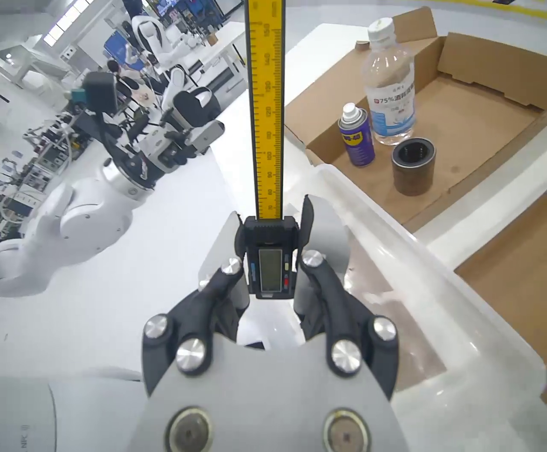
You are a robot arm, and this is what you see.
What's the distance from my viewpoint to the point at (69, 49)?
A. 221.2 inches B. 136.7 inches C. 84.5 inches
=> B.
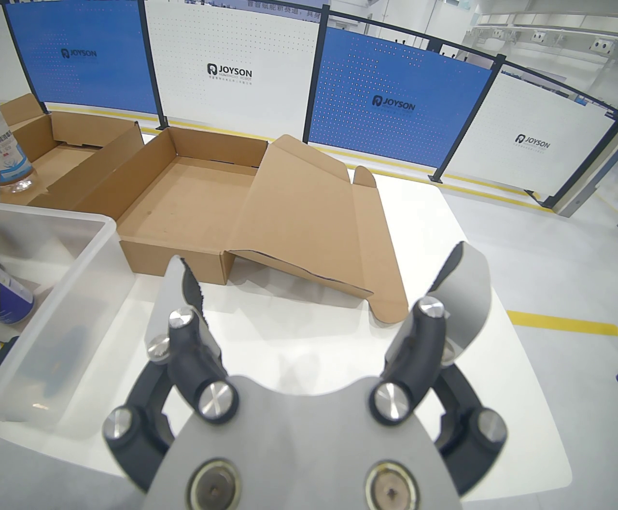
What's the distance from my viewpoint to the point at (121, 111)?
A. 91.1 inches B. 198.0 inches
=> A.
